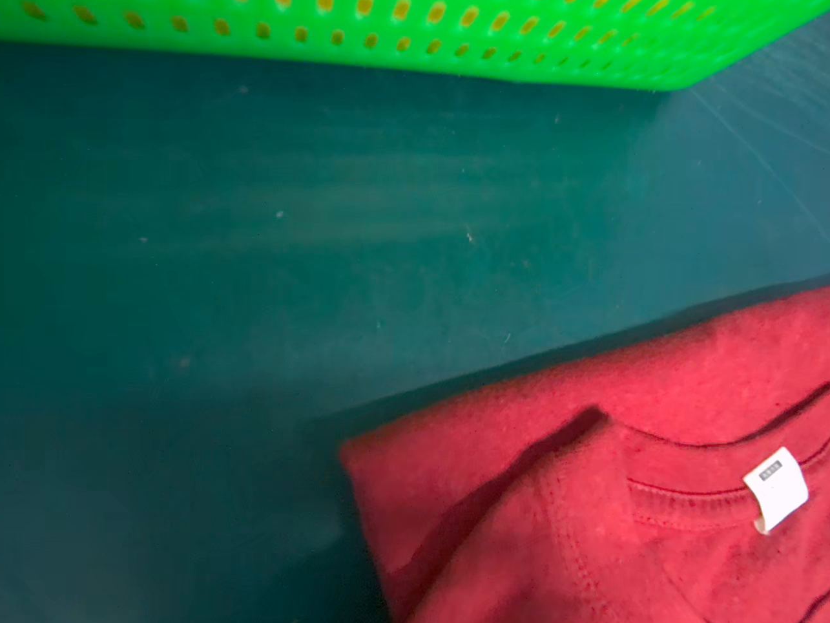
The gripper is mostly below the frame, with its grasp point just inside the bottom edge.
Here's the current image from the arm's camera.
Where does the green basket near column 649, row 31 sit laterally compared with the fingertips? The off-center distance of the green basket near column 649, row 31 from the gripper centerline is 44 millimetres to the right.
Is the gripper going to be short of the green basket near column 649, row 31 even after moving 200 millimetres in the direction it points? nope
